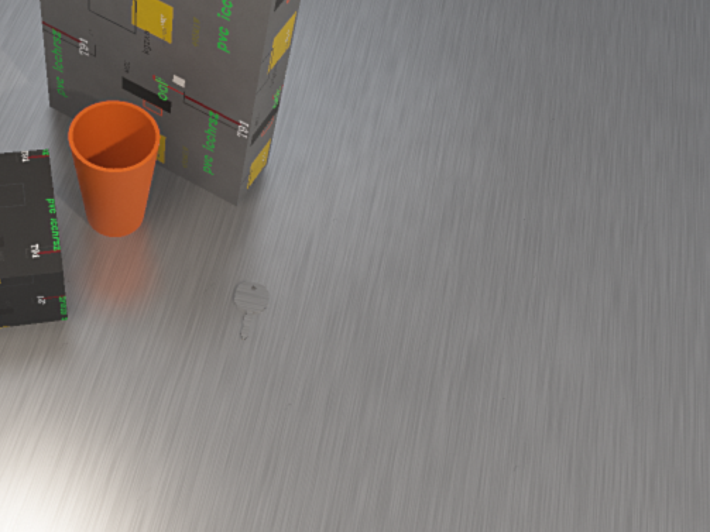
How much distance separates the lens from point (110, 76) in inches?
31.53

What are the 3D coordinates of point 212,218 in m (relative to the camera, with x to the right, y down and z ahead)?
(-0.121, -0.041, 0.848)

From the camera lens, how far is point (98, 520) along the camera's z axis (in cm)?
69.7

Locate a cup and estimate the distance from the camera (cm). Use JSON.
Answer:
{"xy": [115, 148], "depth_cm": 79.9}

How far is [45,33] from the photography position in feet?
2.613

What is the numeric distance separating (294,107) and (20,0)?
0.930 feet

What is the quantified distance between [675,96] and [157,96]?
53.0 centimetres

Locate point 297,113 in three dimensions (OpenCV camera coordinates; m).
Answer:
(-0.053, -0.141, 0.926)

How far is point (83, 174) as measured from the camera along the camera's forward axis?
0.743 meters

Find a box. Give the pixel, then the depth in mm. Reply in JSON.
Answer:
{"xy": [10, 239], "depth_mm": 714}

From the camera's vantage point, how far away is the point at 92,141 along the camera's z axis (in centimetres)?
78.0

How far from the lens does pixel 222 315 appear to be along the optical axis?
0.801 m

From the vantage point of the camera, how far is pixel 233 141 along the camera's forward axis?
792 mm

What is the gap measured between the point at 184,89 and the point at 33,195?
142 millimetres

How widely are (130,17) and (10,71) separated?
0.692ft

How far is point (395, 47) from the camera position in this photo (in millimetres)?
994
